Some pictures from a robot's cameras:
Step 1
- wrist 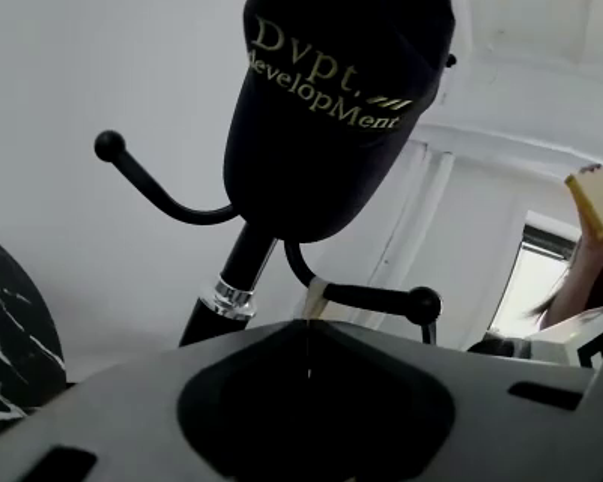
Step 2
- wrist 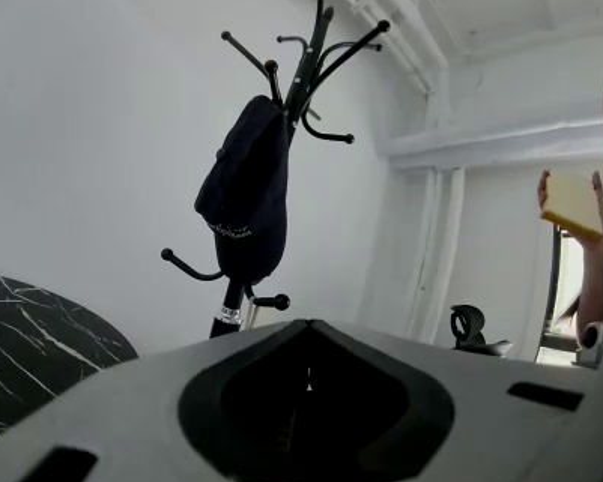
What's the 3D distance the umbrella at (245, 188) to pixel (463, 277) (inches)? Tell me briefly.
Looks like 59.3 in.
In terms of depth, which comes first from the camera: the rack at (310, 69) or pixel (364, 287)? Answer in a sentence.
The rack at (310, 69) is in front.
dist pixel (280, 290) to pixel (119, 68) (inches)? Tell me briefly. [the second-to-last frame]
Estimated: 50.5 in.
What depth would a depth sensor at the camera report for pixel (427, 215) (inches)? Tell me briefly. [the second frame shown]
57.6 in from the camera.
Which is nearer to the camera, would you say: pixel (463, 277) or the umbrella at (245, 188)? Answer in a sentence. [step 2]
I'd say the umbrella at (245, 188).
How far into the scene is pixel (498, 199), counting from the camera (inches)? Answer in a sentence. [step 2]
Pixel (498, 199) sits about 46.1 in away.
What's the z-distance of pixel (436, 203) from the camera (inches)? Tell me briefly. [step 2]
Estimated at 56.6 in.
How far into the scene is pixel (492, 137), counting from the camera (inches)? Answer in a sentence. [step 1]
Its depth is about 38.2 in.
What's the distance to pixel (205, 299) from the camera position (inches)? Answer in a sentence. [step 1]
I'd estimate 7.2 in.
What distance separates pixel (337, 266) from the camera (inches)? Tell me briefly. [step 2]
54.9 in or so.
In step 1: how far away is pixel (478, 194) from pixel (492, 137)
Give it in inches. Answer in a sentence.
It comes to 15.6 in.
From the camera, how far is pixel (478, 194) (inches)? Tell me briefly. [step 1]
Close to 48.8 in.
